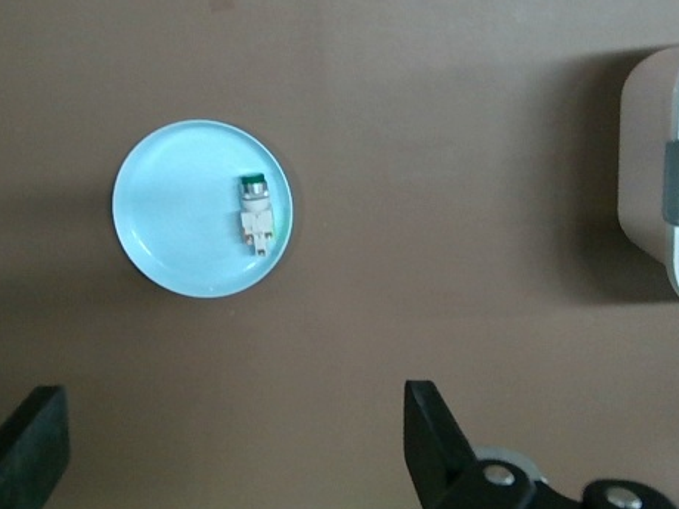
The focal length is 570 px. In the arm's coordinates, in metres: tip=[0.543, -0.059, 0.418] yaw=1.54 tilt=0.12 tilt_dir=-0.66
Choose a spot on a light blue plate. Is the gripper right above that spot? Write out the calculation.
Light blue plate: at (176, 195)
Where the gripper would land: (295, 162)
Gap right in the picture ≈ -0.124 m
Gap up in the picture ≈ -0.033 m
Picture right, in the arm's axes = (cos(yaw), sin(yaw)) = (cos(1.54), sin(1.54)) = (0.031, 1.000)
Picture up, in the arm's axes = (-sin(yaw), cos(yaw)) = (-1.000, 0.031)
Move = gap right · picture right + gap up · picture up = -0.124 · (0.031, 1.000) + (-0.033) · (-1.000, 0.031) = (0.029, -0.125) m
New position = tip + move = (0.543, -0.059) + (0.029, -0.125) = (0.572, -0.184) m
Length of the move = √(0.029² + (-0.125)²) = 0.128 m
Lined up (within 0.02 m)? 0.128 ≥ 0.02, so no
